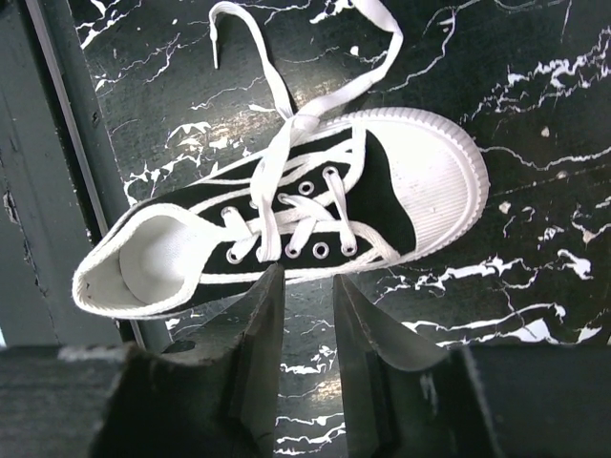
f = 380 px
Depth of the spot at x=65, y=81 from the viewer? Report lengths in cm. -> 29.8 cm
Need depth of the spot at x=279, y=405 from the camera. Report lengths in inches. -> 10.9 in
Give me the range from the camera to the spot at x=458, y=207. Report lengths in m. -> 0.195 m
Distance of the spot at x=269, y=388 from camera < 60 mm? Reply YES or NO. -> NO
